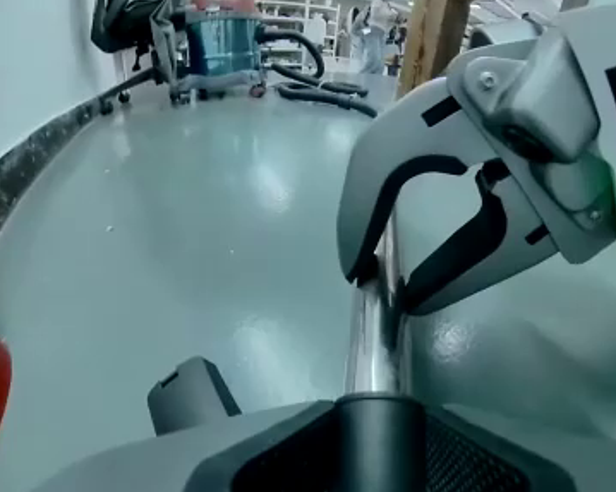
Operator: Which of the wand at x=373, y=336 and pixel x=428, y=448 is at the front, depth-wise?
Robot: pixel x=428, y=448
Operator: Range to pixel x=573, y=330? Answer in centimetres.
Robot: ~15.6 centimetres
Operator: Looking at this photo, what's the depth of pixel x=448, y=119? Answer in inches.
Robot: ~3.2 inches
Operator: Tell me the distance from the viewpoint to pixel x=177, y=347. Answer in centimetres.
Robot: ~17.9 centimetres
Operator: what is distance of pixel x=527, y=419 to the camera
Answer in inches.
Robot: ~4.3 inches
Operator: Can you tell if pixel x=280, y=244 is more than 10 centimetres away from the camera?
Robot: yes
